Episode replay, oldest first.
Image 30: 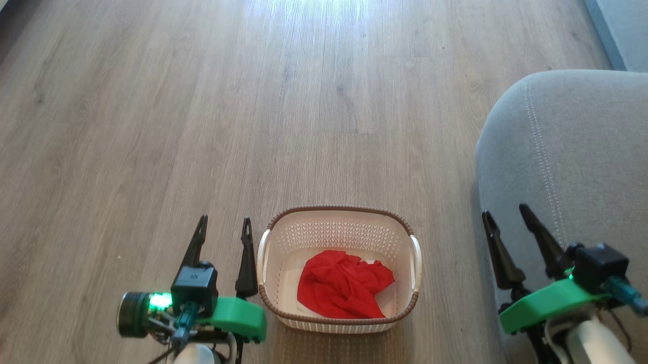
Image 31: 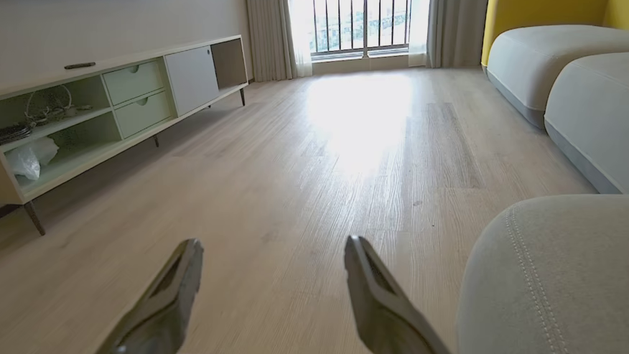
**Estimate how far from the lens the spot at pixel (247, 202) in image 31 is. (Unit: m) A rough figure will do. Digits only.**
1.3

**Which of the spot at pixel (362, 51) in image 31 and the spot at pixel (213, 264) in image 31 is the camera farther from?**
spot at pixel (362, 51) in image 31

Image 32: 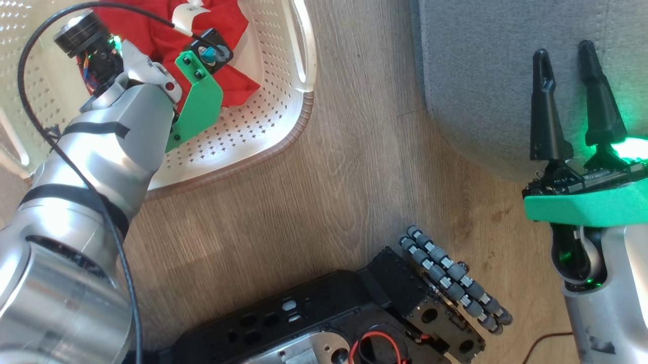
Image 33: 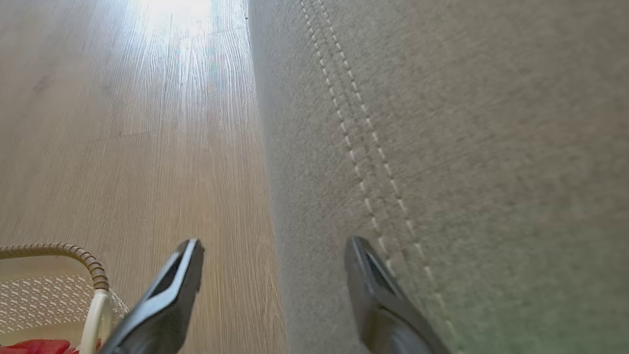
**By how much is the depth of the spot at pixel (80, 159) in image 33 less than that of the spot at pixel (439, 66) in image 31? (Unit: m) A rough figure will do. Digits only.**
2.7

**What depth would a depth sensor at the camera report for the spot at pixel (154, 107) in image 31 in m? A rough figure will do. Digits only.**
1.7

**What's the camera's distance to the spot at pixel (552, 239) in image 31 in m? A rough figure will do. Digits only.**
0.4

